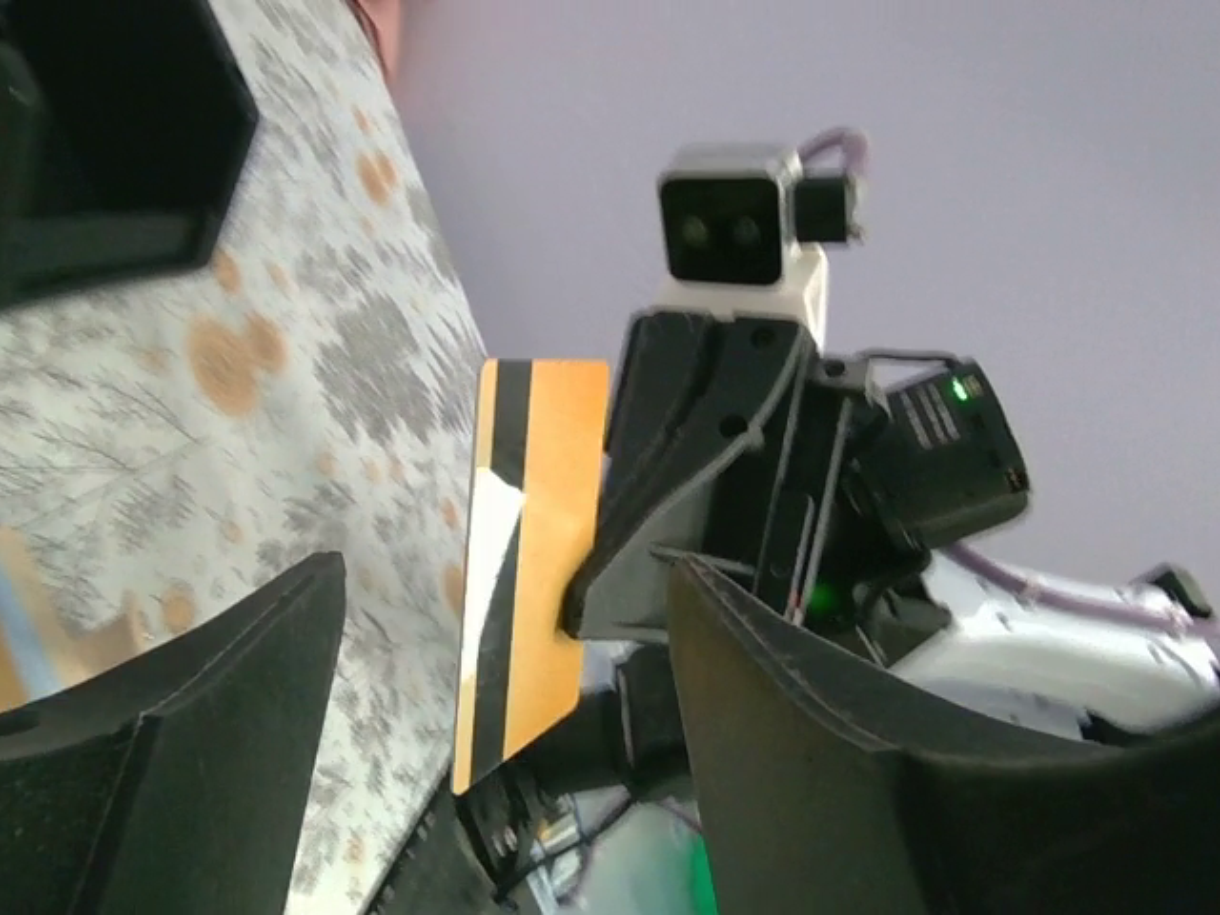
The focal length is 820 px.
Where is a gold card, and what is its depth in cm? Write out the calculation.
Pixel: (546, 395)
Opposite edges: (512, 754), (546, 361)
Span in the image = sqrt((546 - 512)^2 + (754 - 361)^2) = 394 px
Actual span ≈ 8.3 cm
Distance from the camera = focal length * actual span / span in the image = 820 * 8.3 / 394 = 17.3 cm
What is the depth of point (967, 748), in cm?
6.4
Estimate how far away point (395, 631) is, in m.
0.439
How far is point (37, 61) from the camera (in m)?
0.309
